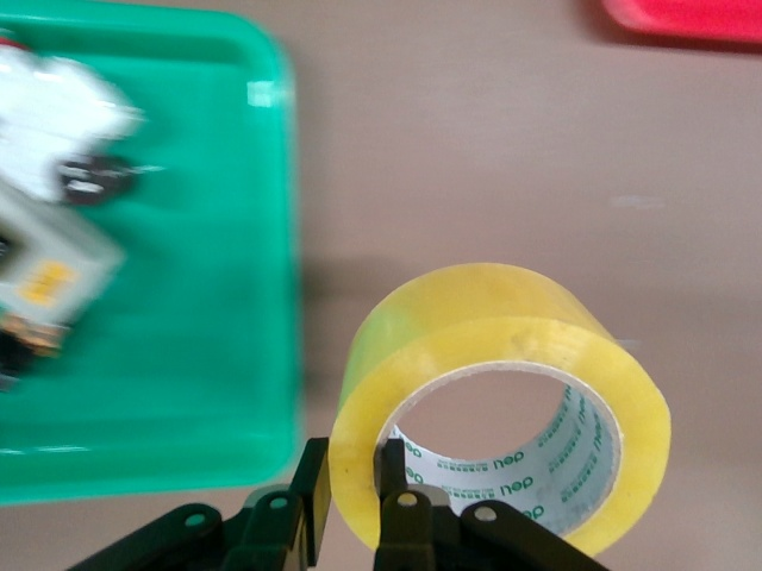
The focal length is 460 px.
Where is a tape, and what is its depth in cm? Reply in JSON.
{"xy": [586, 478], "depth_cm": 15.8}
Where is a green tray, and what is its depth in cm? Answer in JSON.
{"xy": [170, 391], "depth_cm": 35.7}
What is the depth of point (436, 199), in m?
0.349
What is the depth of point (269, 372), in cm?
35.4
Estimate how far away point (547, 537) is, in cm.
10.0
